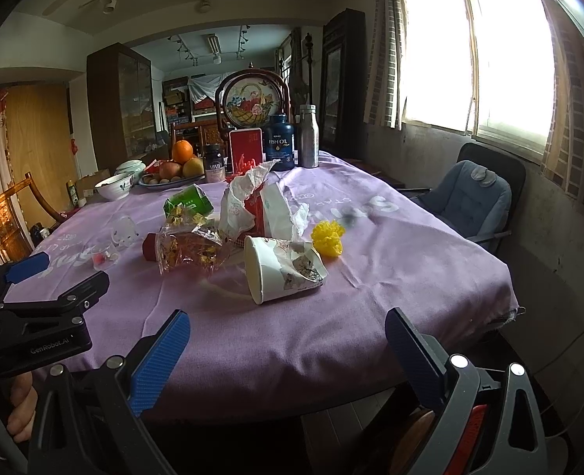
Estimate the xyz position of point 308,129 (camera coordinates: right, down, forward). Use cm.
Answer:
(5.3, -34.9, 72.7)

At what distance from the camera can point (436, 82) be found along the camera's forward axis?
3.103ft

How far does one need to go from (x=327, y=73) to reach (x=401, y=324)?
2.432 metres

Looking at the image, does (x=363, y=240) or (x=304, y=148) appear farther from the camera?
(x=304, y=148)

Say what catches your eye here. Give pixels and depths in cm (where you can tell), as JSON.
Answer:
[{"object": "crinkled clear wrapper", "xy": [188, 247]}, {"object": "tipped paper cup", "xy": [284, 269], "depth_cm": 24.1}, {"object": "yellow bow", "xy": [328, 238], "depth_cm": 30.2}, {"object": "table", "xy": [392, 257], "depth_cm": 31.5}, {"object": "green packet", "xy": [188, 204]}]

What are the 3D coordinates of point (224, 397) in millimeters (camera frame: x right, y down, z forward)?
(-56, 134, 163)

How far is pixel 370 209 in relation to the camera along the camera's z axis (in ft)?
1.497

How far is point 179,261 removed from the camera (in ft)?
0.937

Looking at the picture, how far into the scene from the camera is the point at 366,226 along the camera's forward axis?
15.77 inches

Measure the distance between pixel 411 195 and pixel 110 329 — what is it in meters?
1.286

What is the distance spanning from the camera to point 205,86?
421.6 cm

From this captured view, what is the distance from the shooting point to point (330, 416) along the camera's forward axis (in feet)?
2.407

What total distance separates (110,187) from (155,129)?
3.250 meters

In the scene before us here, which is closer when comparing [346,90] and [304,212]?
[304,212]

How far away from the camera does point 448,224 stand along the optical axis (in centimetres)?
95.9

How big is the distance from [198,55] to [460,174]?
4627mm

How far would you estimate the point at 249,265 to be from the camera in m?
0.258

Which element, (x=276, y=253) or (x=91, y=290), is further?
(x=276, y=253)
